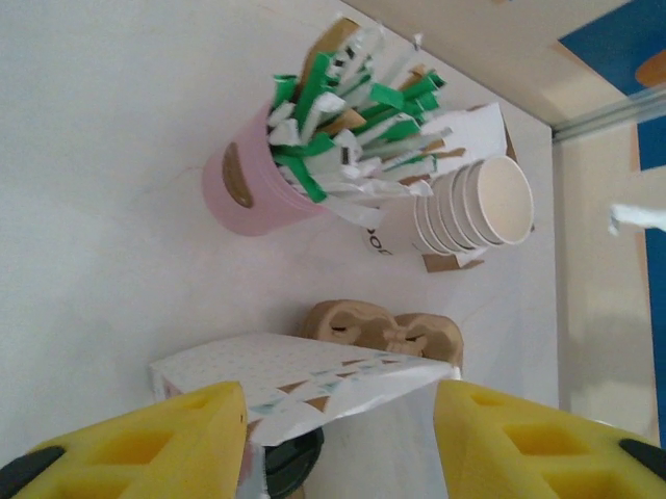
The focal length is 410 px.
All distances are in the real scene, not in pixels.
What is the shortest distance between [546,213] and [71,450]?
0.873 meters

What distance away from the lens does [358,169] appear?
9.82 inches

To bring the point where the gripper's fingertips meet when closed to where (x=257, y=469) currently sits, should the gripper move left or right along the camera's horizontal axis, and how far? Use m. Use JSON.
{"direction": "left", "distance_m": 0.030}

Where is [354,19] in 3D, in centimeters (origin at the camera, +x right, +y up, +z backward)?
(2.9, 32.6, -57.6)

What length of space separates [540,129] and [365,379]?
80.9 cm

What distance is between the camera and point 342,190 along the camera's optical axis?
0.256 metres

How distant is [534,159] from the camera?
79.6 centimetres

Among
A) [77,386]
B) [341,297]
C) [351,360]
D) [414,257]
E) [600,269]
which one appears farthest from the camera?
[600,269]

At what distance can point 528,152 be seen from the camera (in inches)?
30.97

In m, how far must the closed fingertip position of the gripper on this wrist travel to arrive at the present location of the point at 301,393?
0.110

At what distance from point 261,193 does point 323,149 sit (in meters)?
0.100

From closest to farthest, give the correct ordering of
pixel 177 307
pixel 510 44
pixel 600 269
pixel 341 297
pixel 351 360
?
pixel 351 360
pixel 177 307
pixel 341 297
pixel 510 44
pixel 600 269

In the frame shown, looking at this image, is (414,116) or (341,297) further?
(341,297)

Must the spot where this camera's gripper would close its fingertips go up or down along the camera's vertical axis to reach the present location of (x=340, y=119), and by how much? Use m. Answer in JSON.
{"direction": "up", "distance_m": 0.119}

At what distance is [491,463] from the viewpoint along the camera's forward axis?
0.200ft

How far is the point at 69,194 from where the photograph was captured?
35.4 centimetres

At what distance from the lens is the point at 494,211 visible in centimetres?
38.0

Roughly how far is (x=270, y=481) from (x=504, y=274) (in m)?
0.544

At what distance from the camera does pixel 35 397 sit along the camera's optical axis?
1.064 feet

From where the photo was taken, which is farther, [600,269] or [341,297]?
[600,269]

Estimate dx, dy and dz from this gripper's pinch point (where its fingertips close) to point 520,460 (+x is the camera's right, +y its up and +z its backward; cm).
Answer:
(2.6, 0.4, 3.5)

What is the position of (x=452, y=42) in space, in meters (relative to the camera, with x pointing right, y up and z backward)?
(0.190, 0.332, -0.652)

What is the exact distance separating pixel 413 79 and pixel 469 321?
428 mm

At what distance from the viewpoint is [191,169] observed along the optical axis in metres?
0.418

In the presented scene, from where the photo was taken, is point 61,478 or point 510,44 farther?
point 510,44

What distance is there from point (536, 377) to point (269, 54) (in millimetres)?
668

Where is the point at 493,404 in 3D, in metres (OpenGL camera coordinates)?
(0.030, -0.030, -0.077)
